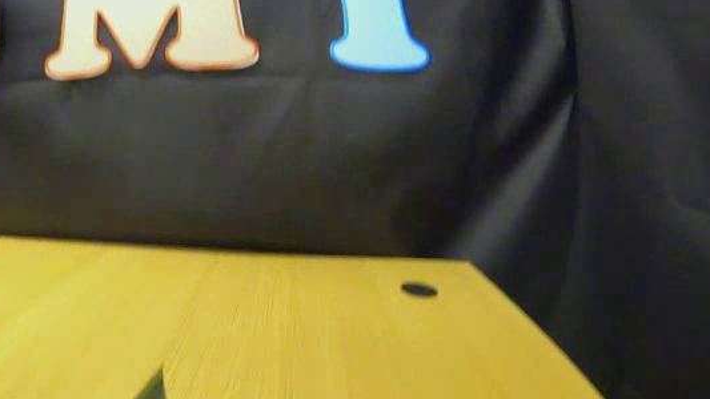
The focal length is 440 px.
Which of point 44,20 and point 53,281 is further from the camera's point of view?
point 44,20

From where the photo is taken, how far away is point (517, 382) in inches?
16.21

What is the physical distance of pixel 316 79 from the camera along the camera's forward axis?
0.723 meters

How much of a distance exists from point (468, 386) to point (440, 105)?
1.827 feet

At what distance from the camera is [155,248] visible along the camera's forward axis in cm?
68.9

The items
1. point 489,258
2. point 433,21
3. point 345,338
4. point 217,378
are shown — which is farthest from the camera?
point 489,258

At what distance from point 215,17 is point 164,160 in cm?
30.7

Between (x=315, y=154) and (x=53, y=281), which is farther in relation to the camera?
(x=315, y=154)

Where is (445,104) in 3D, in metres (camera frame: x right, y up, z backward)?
(0.184, 0.200, -0.786)

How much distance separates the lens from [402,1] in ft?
2.473

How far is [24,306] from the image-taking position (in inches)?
15.70

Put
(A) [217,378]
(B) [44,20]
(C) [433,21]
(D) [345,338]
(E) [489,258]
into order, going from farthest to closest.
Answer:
1. (E) [489,258]
2. (C) [433,21]
3. (B) [44,20]
4. (D) [345,338]
5. (A) [217,378]

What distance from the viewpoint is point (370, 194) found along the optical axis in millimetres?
775

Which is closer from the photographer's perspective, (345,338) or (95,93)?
(345,338)

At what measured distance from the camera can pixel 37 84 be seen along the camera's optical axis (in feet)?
1.920

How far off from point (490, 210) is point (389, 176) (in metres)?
0.261

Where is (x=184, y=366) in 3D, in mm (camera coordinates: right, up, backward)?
(-156, -185, -359)

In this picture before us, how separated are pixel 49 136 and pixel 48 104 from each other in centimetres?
6.9

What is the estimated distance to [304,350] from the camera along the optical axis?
429 mm

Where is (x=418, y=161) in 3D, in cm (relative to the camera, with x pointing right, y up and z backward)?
(12.2, 7.9, -78.8)

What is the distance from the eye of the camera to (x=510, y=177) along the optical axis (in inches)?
35.08

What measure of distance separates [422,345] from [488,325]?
0.127 metres

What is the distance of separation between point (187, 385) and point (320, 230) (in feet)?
1.513
